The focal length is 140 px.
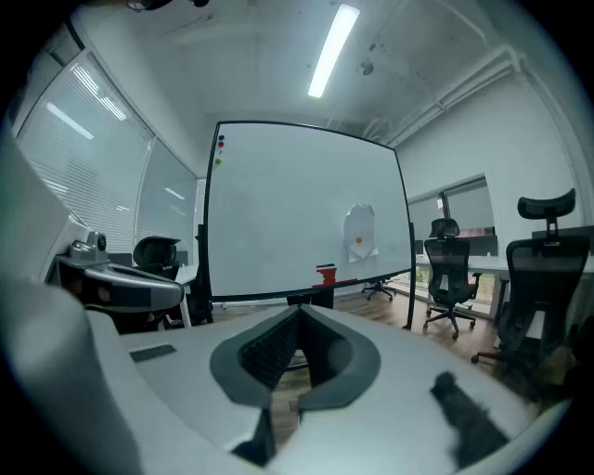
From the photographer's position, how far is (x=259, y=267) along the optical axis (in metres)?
0.59

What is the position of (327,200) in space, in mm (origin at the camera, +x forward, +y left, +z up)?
(684, -139, 182)

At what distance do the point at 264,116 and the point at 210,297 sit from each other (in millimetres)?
2992

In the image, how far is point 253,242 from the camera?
591 mm

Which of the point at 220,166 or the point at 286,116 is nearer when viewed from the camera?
the point at 220,166

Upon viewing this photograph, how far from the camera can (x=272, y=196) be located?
2.045 ft

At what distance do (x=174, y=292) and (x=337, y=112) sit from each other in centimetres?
312.5

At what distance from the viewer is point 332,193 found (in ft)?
2.28

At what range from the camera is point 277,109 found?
1.98 m

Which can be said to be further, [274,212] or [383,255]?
[383,255]

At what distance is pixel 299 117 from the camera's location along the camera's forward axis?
2.15 meters

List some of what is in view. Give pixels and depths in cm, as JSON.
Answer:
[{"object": "whiteboard", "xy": [277, 203], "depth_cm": 62.7}]

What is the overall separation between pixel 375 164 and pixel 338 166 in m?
0.30

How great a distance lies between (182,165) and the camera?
1.75 meters

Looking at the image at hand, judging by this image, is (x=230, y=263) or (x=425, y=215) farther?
(x=425, y=215)

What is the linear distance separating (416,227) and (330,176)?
2.45 metres

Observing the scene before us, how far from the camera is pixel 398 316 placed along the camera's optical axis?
1551 millimetres

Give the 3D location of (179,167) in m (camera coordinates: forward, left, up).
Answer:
(1.696, 1.918, 1.115)
